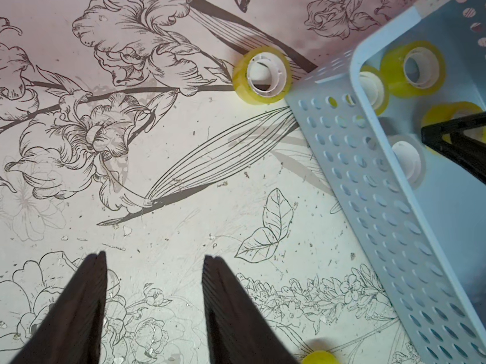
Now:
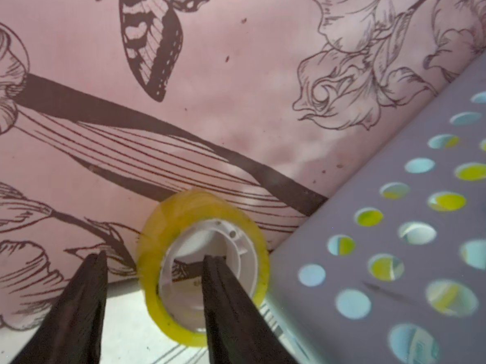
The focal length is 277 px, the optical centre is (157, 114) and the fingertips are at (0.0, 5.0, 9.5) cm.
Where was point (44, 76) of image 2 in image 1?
out of view
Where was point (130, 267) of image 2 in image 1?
[229, 80]
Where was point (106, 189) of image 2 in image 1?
[221, 45]
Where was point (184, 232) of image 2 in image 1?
[256, 58]
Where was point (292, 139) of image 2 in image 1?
[303, 38]
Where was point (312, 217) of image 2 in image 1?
[309, 73]
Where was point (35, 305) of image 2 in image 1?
[192, 87]
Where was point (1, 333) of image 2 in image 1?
[179, 95]
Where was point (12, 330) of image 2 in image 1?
[183, 95]
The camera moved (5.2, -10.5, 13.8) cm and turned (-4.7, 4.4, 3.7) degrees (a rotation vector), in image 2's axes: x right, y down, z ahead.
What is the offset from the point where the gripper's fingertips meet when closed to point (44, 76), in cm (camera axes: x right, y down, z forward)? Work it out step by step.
Same point in image 1: out of view, so can't triangulate
Estimated depth ≈ 9.7 cm
Right of the camera = (x − centre x) × depth ÷ focal length = (44 − 157) × 9.7 ÷ 277 = -4.0 cm
Down from the camera = (y − centre y) × depth ÷ focal length = (76 − 114) × 9.7 ÷ 277 = -1.3 cm
From the fingertips = (right, down, depth) − fingertips = (-4.0, -1.3, 9.7) − (0.0, 5.0, 9.5) = (-4.0, -6.3, 0.2) cm
Between the fingers? no
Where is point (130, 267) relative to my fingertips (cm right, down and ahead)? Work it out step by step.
Same point in image 1: (229, 80)
Lens distortion: small
With the camera's turn undone = (229, 80) rotated by (4.7, -4.4, -3.7) degrees = (204, 54)
Disparity in y = 54 − 267 = -213 px
Pixels from centre = 54 − 114 = -60 px
Depth = (focal length × move down − pixels from centre × move ahead) ÷ disparity = (277 × (-10.5) − (-60) × 13.8) ÷ (-213) = (-2908.5 − (-828)) ÷ (-213) = -2080.5 ÷ (-213) = 9.8 cm
Right of the camera ≈ -0.9 cm
Down from the camera ≈ 5.1 cm
From the fingertips = (right, down, depth) − fingertips = (-0.9, 5.1, 9.8) − (0.0, 5.0, 9.5) = (-0.9, 0.1, 0.3) cm
Between the fingers? yes
